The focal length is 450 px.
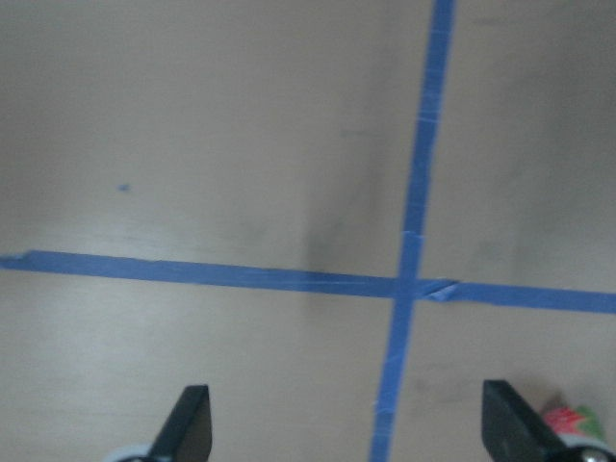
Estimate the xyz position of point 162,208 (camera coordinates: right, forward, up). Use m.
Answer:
(-0.066, 0.200, 0.011)

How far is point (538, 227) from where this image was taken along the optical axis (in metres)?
0.204

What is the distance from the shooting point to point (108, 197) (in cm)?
19.8

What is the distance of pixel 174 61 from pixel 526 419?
182 millimetres

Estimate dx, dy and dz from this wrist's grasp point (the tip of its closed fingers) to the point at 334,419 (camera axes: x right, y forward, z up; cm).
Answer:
(0.0, 5.8, -3.4)

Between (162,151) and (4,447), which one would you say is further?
(4,447)

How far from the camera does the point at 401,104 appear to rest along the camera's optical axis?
0.194 metres

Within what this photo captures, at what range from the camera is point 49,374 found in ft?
0.695

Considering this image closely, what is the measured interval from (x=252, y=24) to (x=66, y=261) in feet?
0.438

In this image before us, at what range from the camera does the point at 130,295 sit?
0.676ft

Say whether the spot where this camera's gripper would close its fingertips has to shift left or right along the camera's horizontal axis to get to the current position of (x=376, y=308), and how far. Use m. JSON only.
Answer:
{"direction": "right", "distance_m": 0.019}

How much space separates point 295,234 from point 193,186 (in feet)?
0.163

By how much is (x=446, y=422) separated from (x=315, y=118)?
0.521ft

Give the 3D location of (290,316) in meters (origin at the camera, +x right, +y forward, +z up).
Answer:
(-0.009, 0.209, -0.039)

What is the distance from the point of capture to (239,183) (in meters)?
0.198

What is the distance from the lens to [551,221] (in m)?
0.204

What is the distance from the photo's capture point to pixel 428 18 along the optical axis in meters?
0.188

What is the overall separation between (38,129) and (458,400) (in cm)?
23.0

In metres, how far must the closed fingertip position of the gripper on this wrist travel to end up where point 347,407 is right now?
0.064

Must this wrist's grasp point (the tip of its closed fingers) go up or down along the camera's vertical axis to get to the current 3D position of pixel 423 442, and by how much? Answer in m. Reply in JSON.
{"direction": "down", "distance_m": 0.046}

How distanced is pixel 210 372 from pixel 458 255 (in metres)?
0.129

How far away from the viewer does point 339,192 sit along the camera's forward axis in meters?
0.200

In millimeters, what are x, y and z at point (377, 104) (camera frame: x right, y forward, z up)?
(30, 194, 56)
